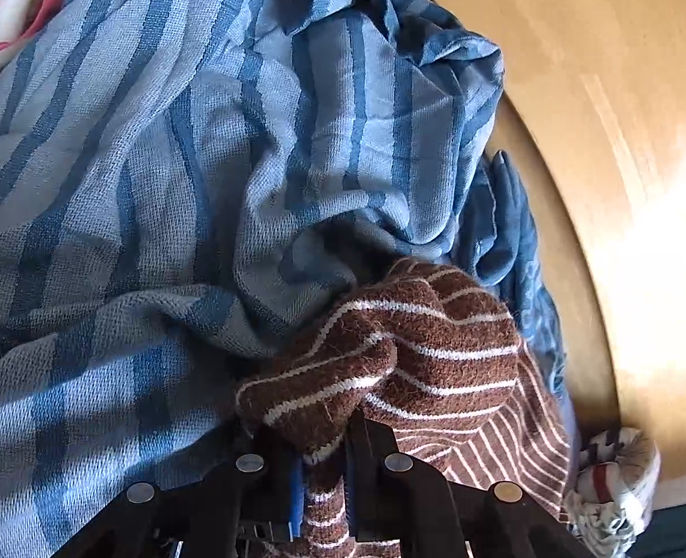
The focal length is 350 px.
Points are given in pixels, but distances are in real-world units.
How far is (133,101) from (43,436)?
4.56 inches

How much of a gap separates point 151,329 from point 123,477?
4.9 centimetres

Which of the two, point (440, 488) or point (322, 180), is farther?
point (322, 180)

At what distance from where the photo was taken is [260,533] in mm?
62

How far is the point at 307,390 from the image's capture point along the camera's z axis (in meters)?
0.092

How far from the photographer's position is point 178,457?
0.311 feet

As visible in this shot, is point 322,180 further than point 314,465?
Yes

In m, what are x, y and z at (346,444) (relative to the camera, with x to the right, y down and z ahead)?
(0.001, 0.045, 0.089)

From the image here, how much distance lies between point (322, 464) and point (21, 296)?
109mm

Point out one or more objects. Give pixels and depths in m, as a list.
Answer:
- brown striped sweater (442, 368): 0.108 m

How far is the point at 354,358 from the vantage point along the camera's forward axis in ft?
0.326

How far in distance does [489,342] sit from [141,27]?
0.180 meters

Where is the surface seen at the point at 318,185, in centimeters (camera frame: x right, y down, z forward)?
(-1.0, -3.9, 14.4)

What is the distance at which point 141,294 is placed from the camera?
9.6 centimetres

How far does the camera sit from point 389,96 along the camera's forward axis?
0.571ft

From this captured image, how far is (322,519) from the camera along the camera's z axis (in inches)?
3.54

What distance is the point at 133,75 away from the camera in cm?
10.0

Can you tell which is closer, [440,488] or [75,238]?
[440,488]
